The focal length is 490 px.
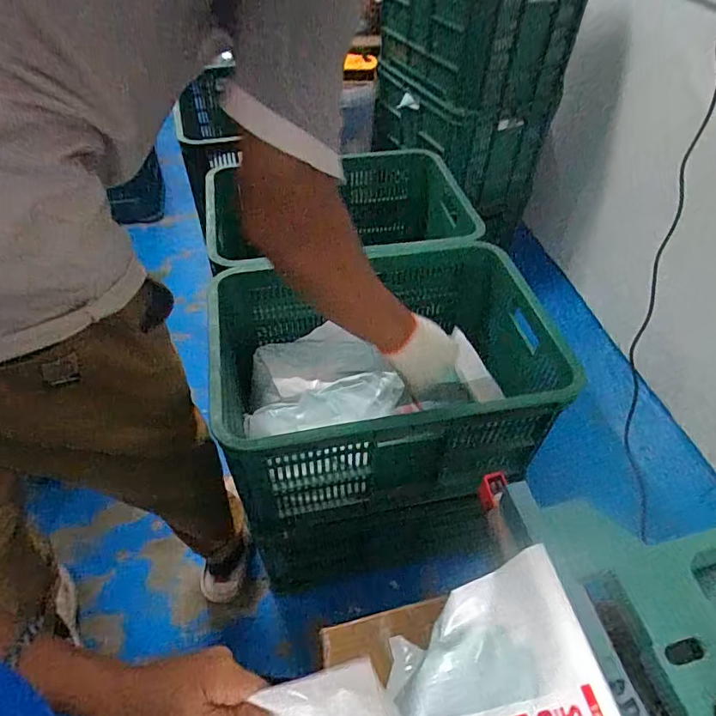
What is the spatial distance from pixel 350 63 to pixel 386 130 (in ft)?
0.93

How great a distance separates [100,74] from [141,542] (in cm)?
104.3

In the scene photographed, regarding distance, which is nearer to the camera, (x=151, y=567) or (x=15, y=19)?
(x=15, y=19)

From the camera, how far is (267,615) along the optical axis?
1.02 meters

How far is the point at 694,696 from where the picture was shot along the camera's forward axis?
0.31 meters

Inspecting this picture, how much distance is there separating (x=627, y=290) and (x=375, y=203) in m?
0.94

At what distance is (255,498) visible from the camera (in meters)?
0.75

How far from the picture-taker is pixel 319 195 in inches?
44.60

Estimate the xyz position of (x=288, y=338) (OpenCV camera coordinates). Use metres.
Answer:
(-0.139, -0.038, 0.973)

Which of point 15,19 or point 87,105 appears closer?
point 15,19

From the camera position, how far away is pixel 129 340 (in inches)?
18.49

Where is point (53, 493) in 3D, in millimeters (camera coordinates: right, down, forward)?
(-678, 301, 1093)

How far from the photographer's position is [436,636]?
14.31 inches

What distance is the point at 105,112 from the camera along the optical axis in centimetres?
34.4

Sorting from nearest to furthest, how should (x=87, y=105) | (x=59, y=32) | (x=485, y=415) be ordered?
(x=59, y=32) < (x=87, y=105) < (x=485, y=415)

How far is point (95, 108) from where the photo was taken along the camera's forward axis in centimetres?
33.8

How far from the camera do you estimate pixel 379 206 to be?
1.22 meters

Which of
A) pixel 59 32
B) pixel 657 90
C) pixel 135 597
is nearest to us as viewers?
pixel 59 32

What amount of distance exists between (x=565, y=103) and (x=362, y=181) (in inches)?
27.32

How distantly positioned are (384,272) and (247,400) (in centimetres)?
35.2

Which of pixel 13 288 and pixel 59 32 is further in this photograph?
pixel 13 288

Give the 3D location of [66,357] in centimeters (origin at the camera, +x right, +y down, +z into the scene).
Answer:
(-24.7, 0.0, 41.7)

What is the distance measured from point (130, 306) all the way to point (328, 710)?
1.212ft
